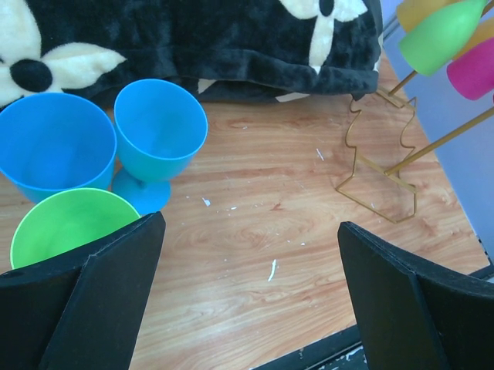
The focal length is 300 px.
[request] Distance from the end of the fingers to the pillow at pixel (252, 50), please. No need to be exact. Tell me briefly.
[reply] Estimated at 31 centimeters.
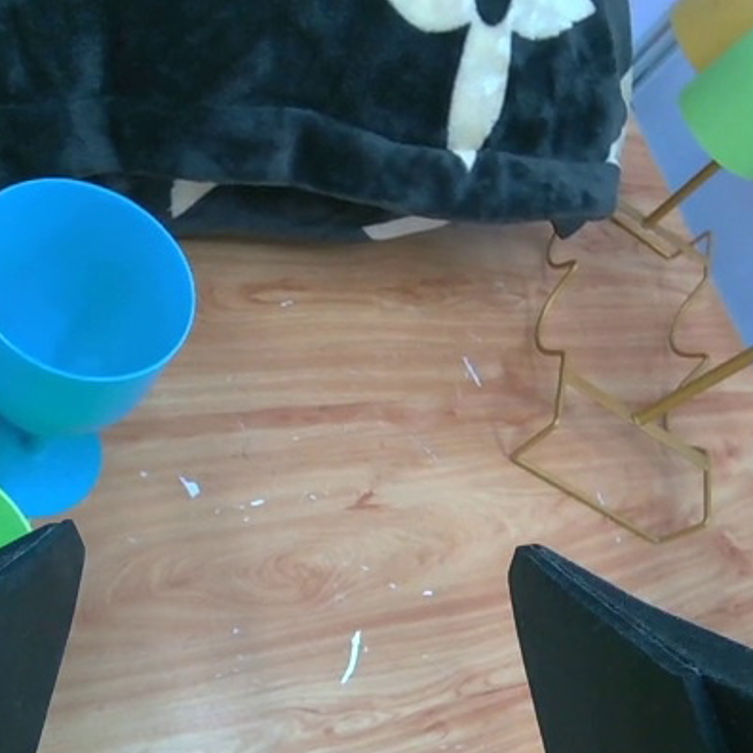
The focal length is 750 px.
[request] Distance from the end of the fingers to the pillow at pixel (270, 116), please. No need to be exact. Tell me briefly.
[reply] Estimated at 30 centimeters.
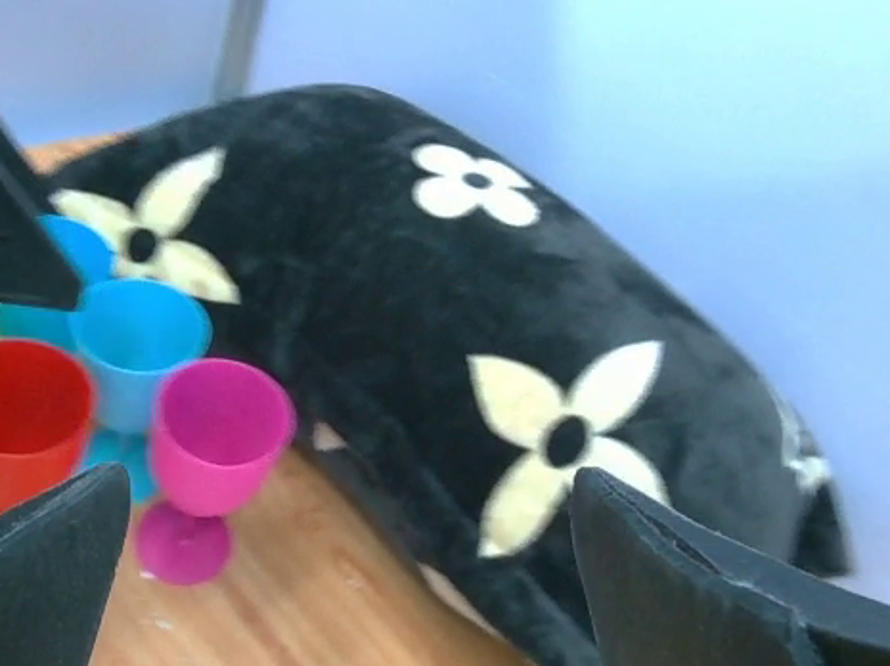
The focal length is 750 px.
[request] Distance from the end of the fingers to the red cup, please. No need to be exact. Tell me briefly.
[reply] Estimated at 38 centimeters.
